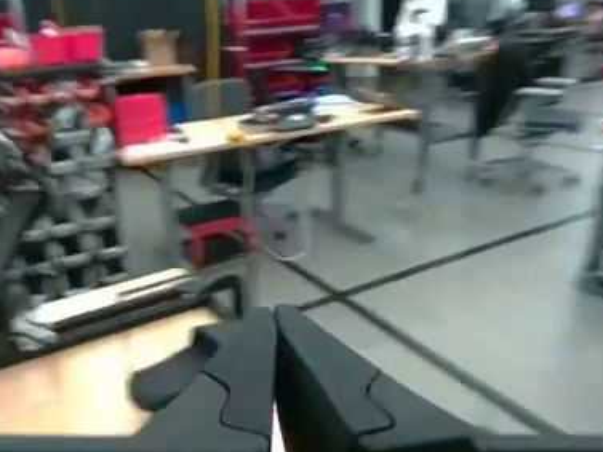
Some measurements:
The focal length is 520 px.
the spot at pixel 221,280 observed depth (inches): 38.8
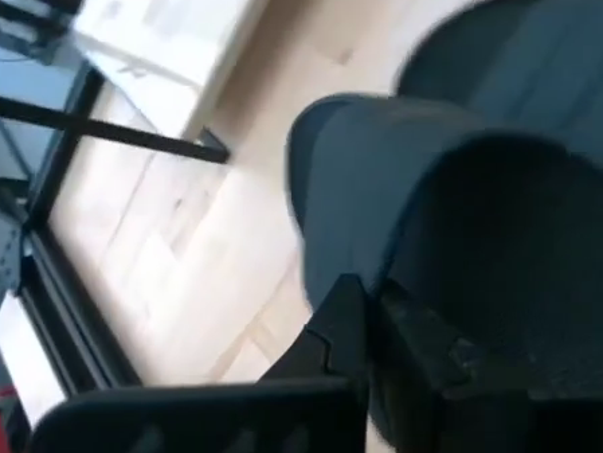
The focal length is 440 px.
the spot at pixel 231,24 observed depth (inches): 10.9
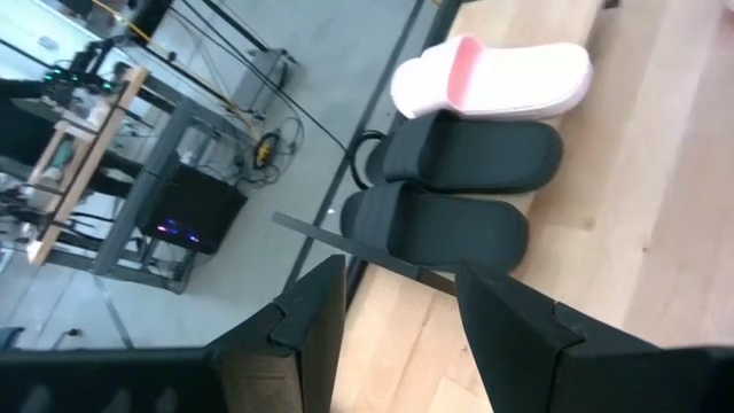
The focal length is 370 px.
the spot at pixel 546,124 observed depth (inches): 14.4
